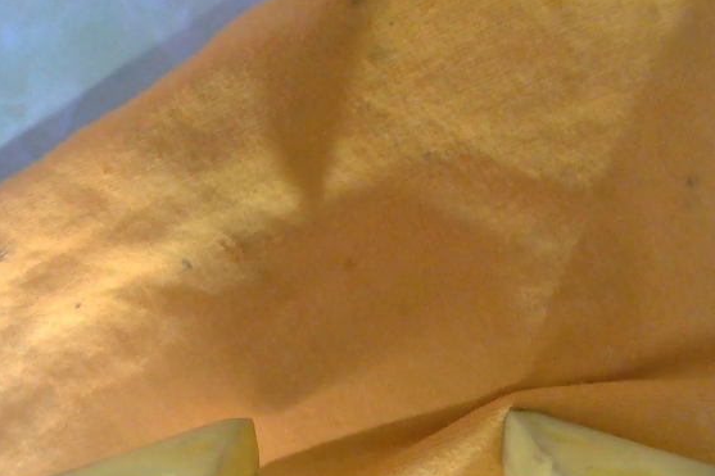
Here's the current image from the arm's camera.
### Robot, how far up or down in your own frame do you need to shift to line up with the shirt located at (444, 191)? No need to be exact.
It's 0.04 m up.

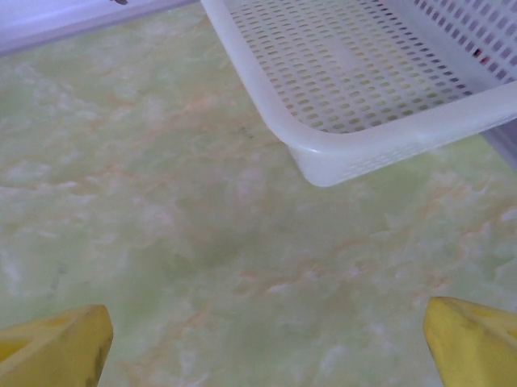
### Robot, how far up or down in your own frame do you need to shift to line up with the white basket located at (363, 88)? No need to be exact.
It's 0.04 m up.

